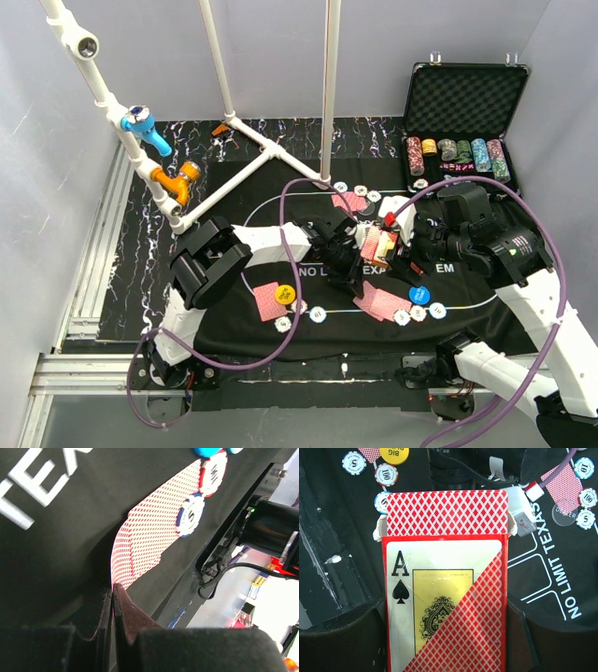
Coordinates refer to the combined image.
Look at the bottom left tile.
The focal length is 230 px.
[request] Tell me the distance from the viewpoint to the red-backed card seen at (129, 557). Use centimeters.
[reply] 17 centimeters
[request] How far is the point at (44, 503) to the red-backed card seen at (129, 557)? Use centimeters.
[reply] 8 centimeters
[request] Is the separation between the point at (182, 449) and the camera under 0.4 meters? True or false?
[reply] True
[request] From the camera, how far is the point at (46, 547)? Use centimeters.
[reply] 11 centimeters
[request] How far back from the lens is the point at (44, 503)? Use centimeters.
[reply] 10 centimeters
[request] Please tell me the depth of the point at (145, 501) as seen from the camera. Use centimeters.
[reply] 15 centimeters
